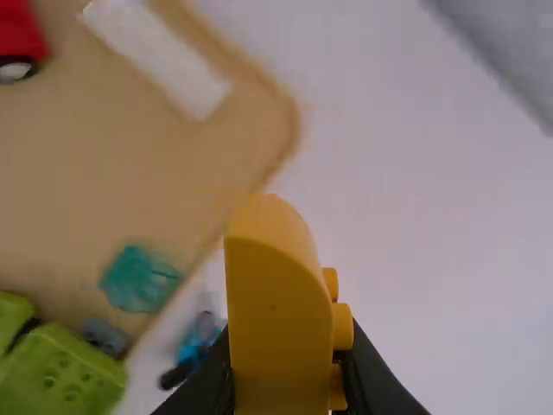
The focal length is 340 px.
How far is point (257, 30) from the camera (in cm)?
23.1
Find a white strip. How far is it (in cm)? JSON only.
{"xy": [163, 61], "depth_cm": 21.5}
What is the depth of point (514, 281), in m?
0.283
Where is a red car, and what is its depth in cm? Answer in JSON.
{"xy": [16, 38], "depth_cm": 18.6}
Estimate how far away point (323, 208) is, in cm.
24.9
